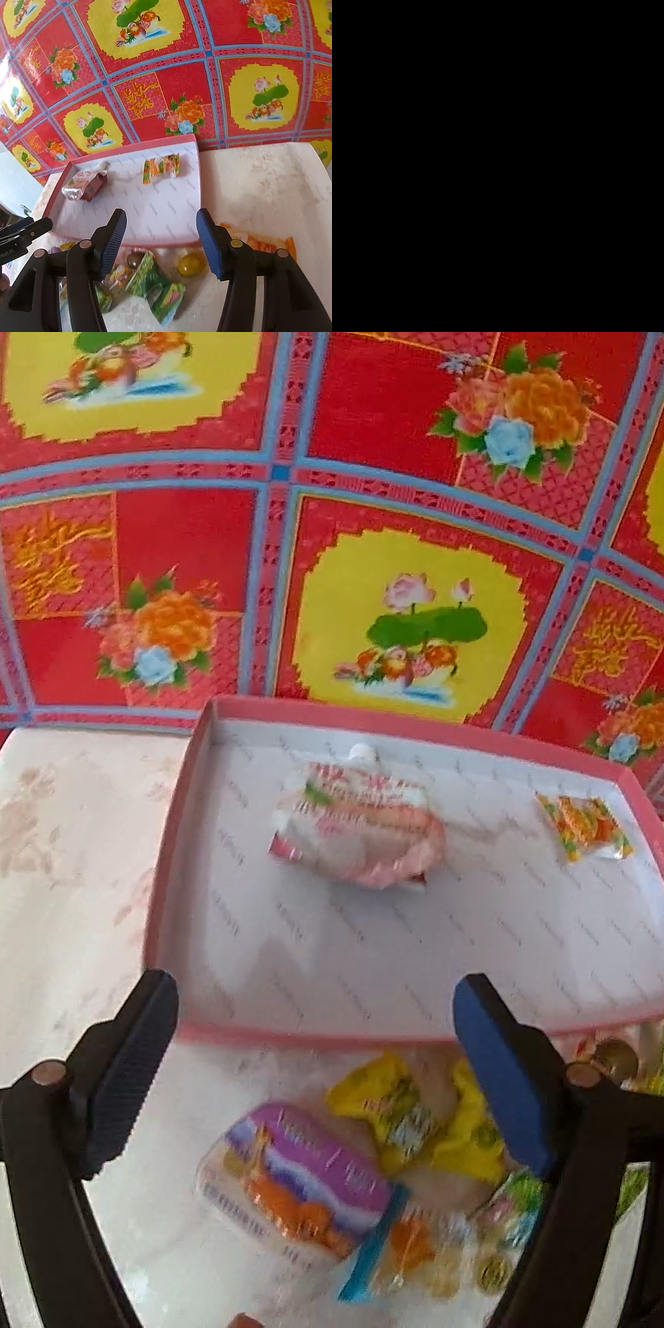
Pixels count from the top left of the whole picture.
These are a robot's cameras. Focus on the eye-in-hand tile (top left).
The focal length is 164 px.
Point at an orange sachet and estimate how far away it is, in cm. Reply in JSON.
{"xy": [162, 168], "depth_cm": 23.9}
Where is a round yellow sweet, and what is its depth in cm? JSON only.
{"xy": [190, 264], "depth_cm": 14.5}
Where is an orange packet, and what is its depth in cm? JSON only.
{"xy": [263, 247], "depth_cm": 12.4}
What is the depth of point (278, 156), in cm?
20.8
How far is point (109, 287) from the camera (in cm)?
14.2
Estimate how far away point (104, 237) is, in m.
0.081
